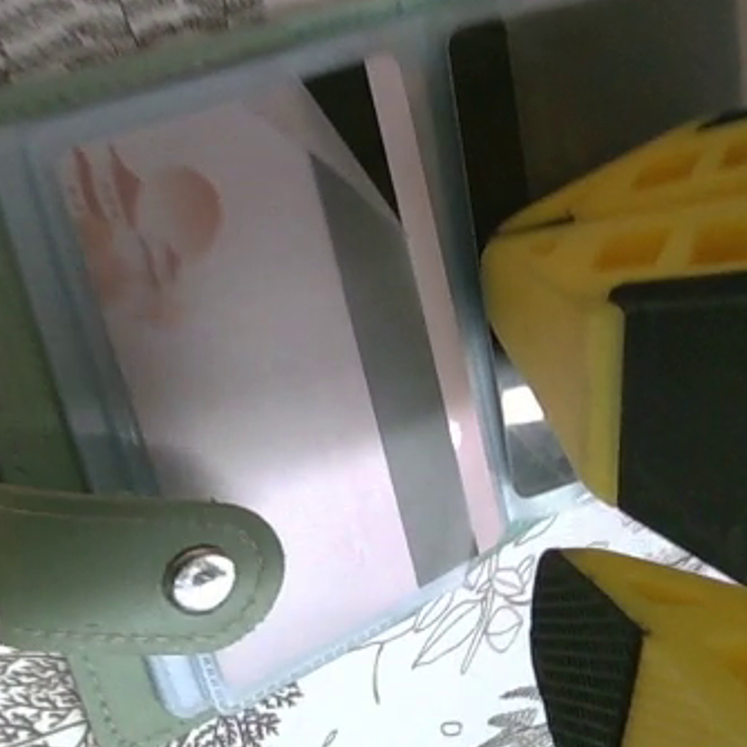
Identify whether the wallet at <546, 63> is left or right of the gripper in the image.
right
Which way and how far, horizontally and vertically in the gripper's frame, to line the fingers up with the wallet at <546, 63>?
right 4.8 centimeters, then up 4.0 centimeters
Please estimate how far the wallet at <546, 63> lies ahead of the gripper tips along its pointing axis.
7.5 centimeters
